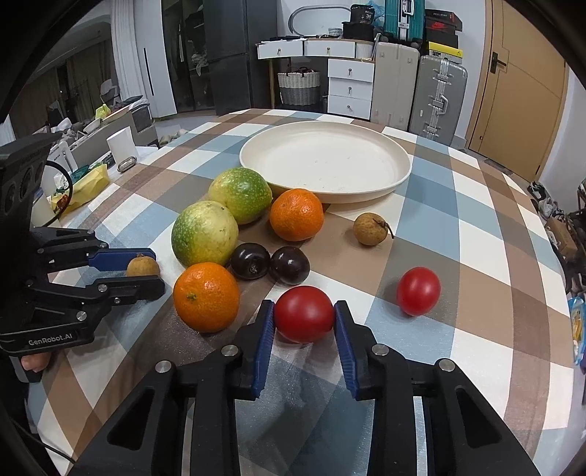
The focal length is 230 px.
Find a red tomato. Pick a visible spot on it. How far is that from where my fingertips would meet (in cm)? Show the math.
Where the fingertips would meet: at (305, 315), depth ≈ 12.9 cm
Red tomato: at (304, 314), depth ≈ 10.9 cm
Ahead = object depth - fingertip depth = 10.9 - 12.9 = -2.0 cm
Right of the fingertips ≈ -0.1 cm
Down from the fingertips ≈ -0.6 cm
Distance = √(ahead² + right² + down²) = √((-2.0)² + (-0.1)² + (-0.6)²) = 2.1 cm
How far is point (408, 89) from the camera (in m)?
1.228
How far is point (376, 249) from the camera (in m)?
0.177
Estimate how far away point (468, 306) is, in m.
0.138
